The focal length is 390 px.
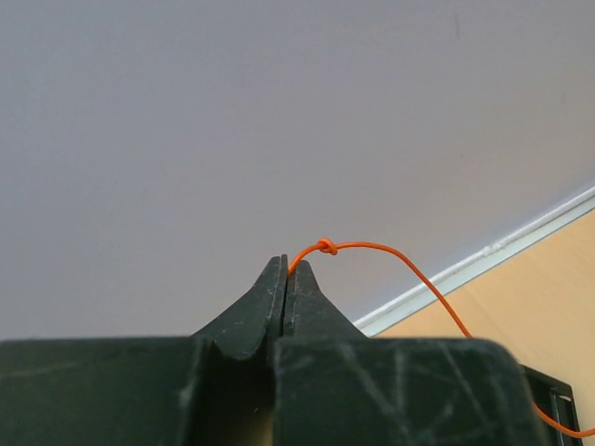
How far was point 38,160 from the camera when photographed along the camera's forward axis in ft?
1.057

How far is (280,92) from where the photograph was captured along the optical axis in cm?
34.7

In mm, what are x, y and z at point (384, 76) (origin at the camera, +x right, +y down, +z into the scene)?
(82, -137, 366)

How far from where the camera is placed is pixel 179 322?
1.596 ft

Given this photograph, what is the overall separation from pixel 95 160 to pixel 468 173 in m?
0.405

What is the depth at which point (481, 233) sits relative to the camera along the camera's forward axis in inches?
21.78

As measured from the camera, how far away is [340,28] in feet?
1.078

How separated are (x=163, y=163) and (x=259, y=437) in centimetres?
32.1

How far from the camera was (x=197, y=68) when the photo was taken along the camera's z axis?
316 millimetres

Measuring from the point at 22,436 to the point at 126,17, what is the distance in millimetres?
317

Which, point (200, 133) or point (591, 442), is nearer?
point (200, 133)

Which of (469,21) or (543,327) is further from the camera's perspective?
(543,327)

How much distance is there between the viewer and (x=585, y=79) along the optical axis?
438 millimetres

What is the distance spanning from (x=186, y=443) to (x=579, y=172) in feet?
2.127

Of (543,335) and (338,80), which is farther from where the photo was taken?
(543,335)

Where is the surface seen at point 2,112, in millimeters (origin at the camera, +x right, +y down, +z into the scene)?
(-218, -82, 293)

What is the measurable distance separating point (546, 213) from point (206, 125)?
496 millimetres

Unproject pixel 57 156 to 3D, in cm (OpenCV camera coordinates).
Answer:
(-19.7, -5.5, 32.5)

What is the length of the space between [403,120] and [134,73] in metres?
0.255

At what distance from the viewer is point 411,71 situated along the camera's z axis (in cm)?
37.1

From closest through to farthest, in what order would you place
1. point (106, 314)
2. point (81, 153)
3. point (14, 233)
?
1. point (81, 153)
2. point (14, 233)
3. point (106, 314)

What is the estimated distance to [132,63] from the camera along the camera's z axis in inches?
11.82

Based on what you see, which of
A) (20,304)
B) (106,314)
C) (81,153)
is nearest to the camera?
(81,153)
